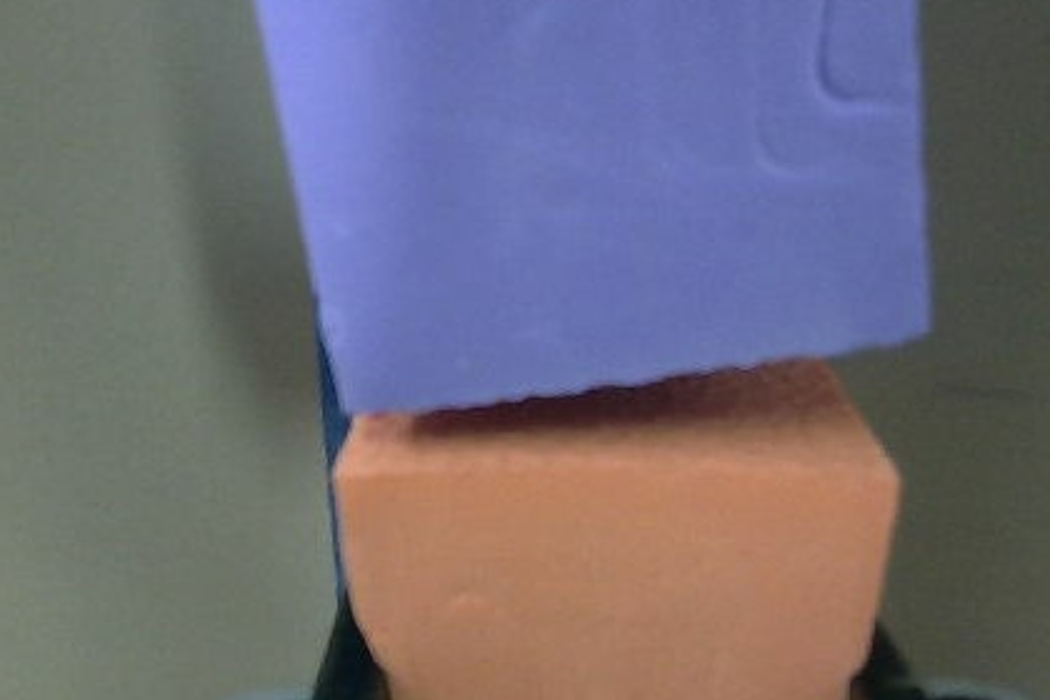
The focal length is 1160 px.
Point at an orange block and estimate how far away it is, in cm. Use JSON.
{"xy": [606, 591], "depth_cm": 11.8}
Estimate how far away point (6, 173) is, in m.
0.169
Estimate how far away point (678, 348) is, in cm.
10.4
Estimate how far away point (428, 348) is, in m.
0.106
